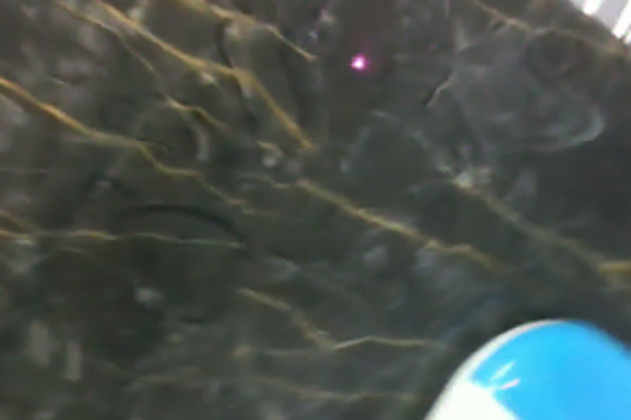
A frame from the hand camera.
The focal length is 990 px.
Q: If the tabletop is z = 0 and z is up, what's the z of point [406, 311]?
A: 0.0 cm
